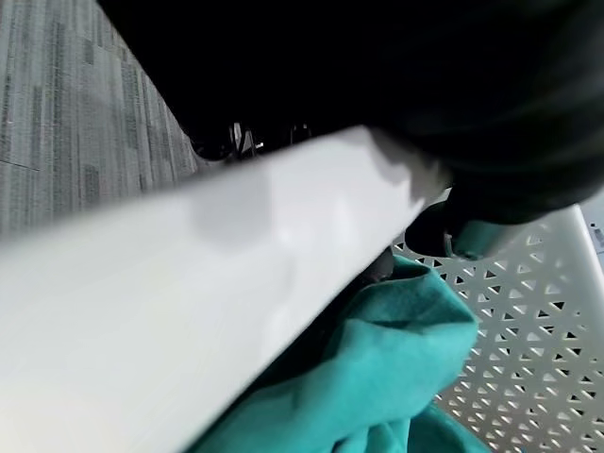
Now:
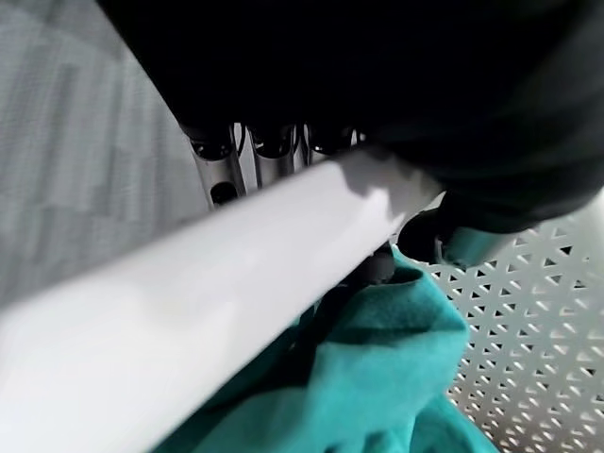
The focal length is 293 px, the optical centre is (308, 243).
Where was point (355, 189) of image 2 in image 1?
moved
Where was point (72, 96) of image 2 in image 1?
out of view
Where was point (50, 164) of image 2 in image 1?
out of view
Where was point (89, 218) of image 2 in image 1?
out of view
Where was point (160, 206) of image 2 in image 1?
[60, 157]
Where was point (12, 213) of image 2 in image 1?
out of view
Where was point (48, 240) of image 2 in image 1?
out of view
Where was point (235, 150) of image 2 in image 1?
on the gripper
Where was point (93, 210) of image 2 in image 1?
out of view
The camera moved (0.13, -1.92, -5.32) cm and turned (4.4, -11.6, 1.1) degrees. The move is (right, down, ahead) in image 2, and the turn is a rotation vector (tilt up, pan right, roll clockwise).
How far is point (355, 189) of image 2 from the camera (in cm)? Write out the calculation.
In image 1: it moved, so can't triangulate
Depth by eye ≈ 7.2 cm
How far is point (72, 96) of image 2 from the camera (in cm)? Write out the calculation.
In image 1: out of view, so can't triangulate
Depth by eye ≈ 67.1 cm
